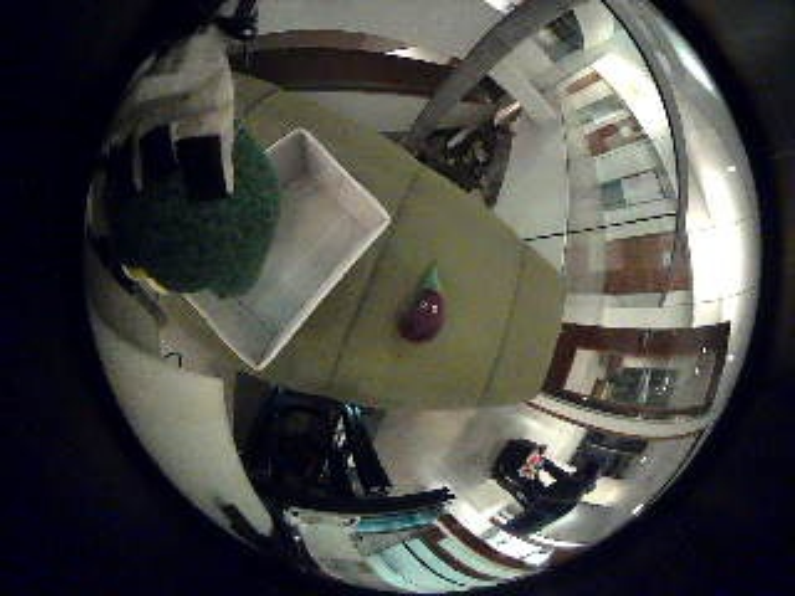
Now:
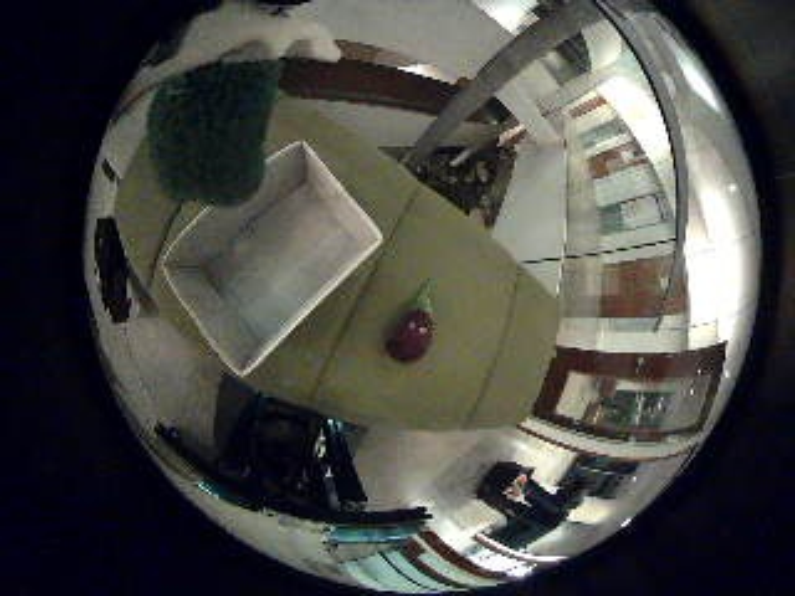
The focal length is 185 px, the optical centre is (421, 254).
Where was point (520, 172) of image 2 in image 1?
[518, 151]
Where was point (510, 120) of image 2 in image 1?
[505, 98]
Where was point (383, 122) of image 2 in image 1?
[376, 108]
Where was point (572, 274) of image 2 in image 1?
[576, 251]
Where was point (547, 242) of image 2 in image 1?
[549, 219]
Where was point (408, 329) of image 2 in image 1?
[419, 309]
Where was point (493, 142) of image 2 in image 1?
[489, 122]
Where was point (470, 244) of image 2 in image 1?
[475, 223]
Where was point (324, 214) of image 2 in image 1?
[327, 201]
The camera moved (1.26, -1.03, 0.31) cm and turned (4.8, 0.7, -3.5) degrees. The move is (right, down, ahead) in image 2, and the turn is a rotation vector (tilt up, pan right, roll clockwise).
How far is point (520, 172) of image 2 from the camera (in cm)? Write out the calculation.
Same point in image 1: (518, 151)
Lens distortion: too large to triangulate
Depth by eye ≈ 442.4 cm
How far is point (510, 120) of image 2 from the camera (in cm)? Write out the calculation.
Same point in image 1: (505, 98)
Lens distortion: too large to triangulate
Depth by eye ≈ 527.3 cm
